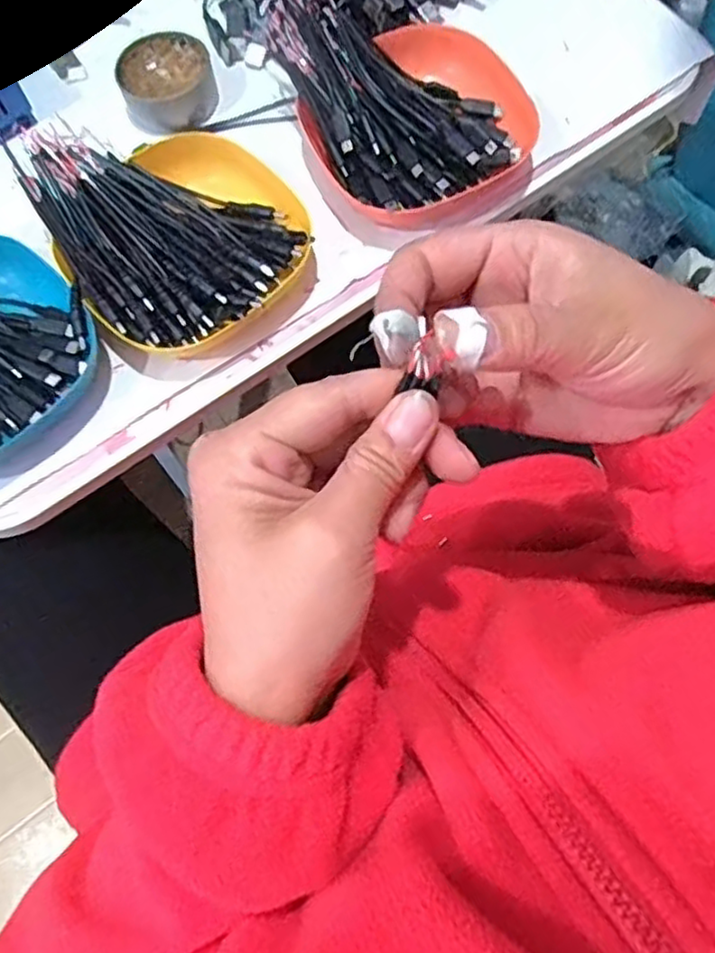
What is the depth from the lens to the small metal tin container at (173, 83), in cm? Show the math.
Opposite edges: (115, 80), (216, 81)
Actual size across the view ≈ 6.9 cm
Apparent size = sqrt((216 - 115)^2 + (81 - 80)^2) = 101 px
Focal length ≈ 700 px
Distance from the camera = focal length * actual size / apparent size = 700 * 6.9 / 101 = 47.8 cm
